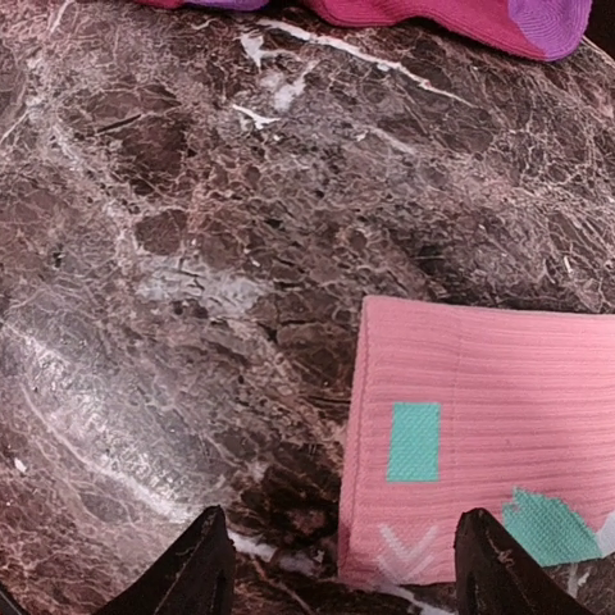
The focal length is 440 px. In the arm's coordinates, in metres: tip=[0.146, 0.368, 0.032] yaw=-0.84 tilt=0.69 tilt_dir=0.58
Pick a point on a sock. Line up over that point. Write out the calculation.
Sock: at (602, 432)
Spot straight below the gripper: (342, 519)
Offset right in the picture ≈ 0.083 m
Offset up in the picture ≈ 0.017 m
Picture right, in the arm's axes = (cos(yaw), sin(yaw)) = (cos(-0.84), sin(-0.84)) = (0.667, -0.745)
Picture up, in the arm's axes = (-sin(yaw), cos(yaw)) = (0.745, 0.667)
Move = offset right × picture right + offset up × picture up = 0.083 × (0.667, -0.745) + 0.017 × (0.745, 0.667) = (0.068, -0.050) m
New position = tip + move = (0.146, 0.368) + (0.068, -0.050) = (0.214, 0.318) m
Distance to move = √(0.068² + (-0.050)²) = 0.084 m
Lined up already (within 0.02 m)? 0.084 ≥ 0.02, so no
